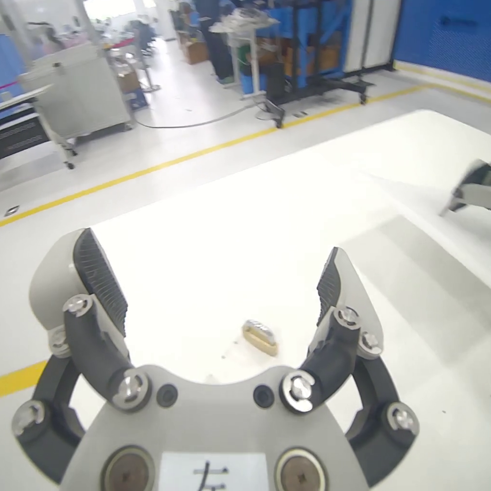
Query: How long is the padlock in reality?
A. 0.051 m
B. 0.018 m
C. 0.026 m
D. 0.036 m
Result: A
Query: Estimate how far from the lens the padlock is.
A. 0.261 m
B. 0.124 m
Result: A
